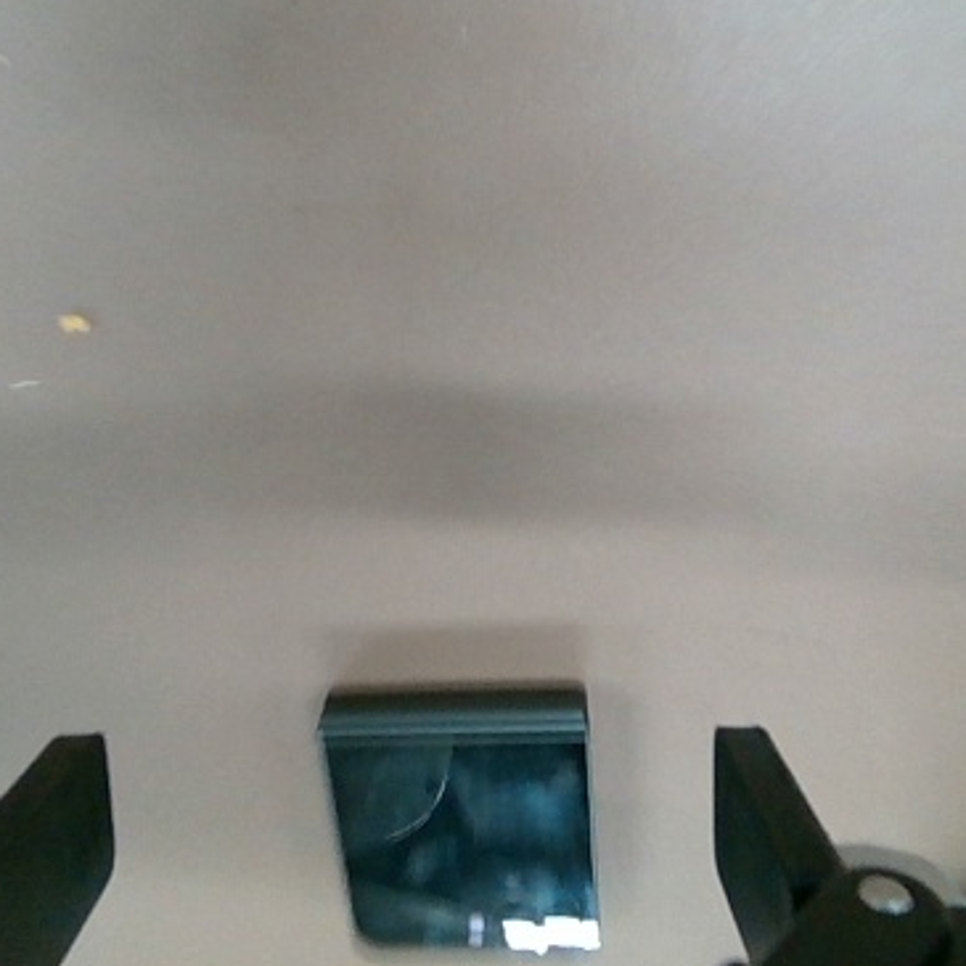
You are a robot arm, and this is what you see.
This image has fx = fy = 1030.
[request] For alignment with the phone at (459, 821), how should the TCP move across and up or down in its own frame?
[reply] right: 0.01 meters, down: 0.08 meters
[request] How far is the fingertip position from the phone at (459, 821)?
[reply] 0.14 meters
